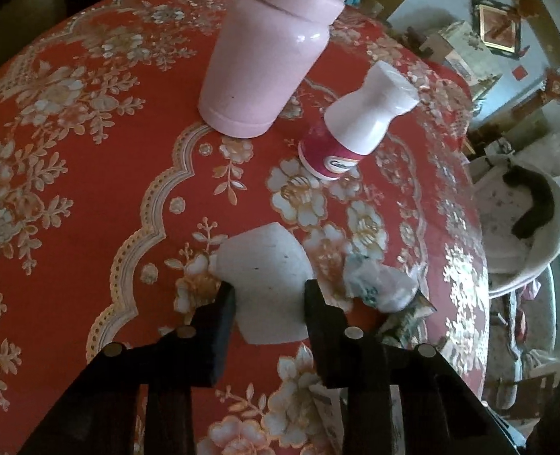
which one closer to camera, the surface at <431, 300> or the surface at <187, 178>? -> Out of the surface at <431, 300> and the surface at <187, 178>, closest to the camera is the surface at <187, 178>.
The surface at <431, 300> to the surface at <187, 178>, how far? A rough figure will do. -> The surface at <431, 300> and the surface at <187, 178> are 27 centimetres apart.
I'm checking: the surface at <151, 45> further than 46 centimetres from the camera? Return a boolean. -> False
Which one is less deep in the scene, the surface at <431, 160> or the surface at <271, 203>? -> For the surface at <431, 160> versus the surface at <271, 203>, closer to the camera is the surface at <271, 203>.
